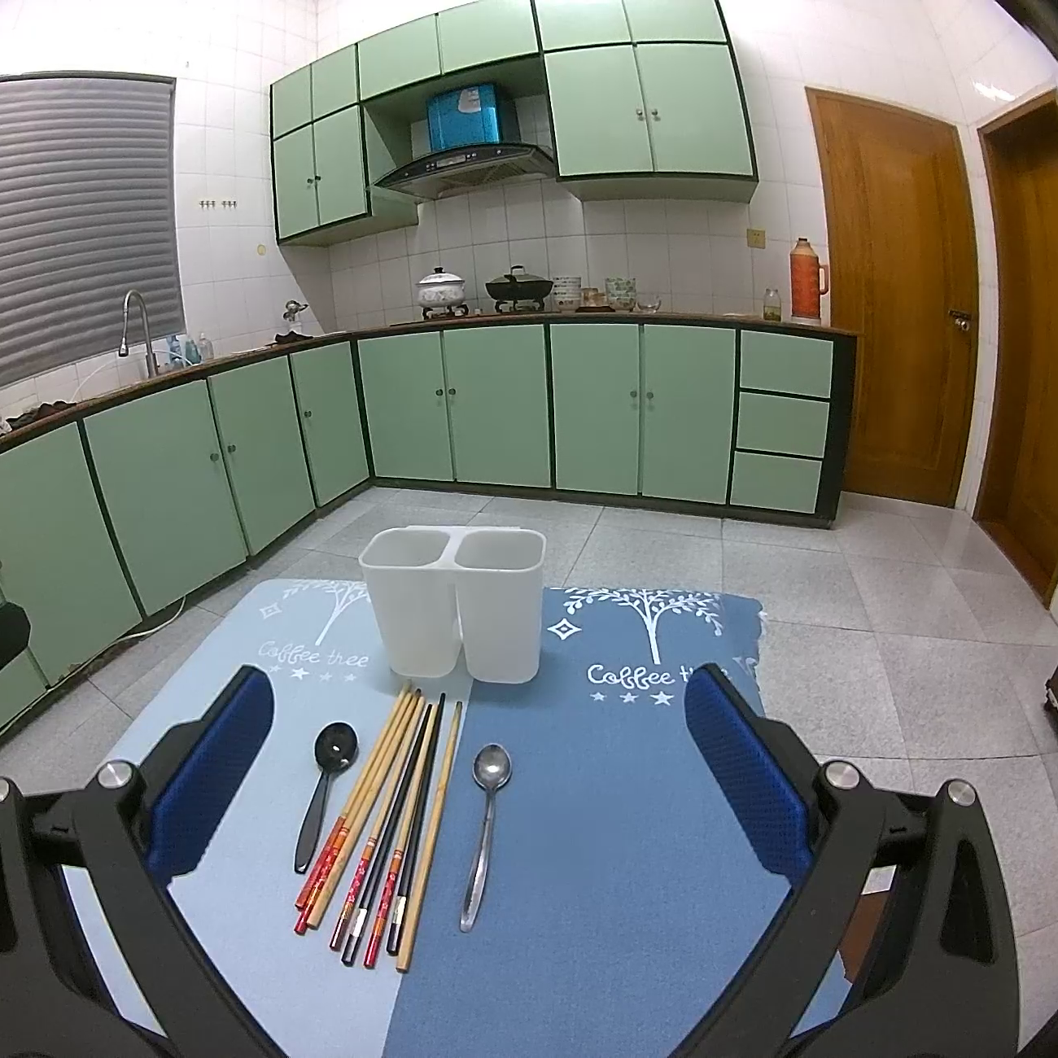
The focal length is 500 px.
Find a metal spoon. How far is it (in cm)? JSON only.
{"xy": [494, 762], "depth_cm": 35.2}
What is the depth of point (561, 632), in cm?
49.8
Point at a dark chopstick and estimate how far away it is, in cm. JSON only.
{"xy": [417, 817], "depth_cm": 31.0}
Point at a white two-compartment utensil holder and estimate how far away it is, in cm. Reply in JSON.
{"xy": [444, 585], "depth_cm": 40.3}
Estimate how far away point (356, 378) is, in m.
2.276
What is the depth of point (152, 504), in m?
1.366
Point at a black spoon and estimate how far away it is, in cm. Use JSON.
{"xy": [336, 744], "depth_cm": 36.5}
